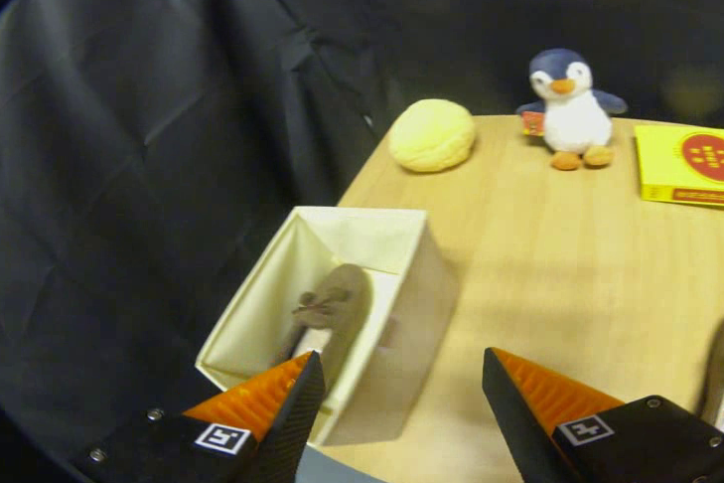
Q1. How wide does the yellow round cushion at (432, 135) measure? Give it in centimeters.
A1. 17 centimeters

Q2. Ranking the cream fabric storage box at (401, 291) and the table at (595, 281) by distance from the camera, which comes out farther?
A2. the table

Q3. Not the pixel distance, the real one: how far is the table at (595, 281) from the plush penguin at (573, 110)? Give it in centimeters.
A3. 30 centimeters

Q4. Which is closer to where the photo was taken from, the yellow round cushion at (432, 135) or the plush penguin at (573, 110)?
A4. the plush penguin

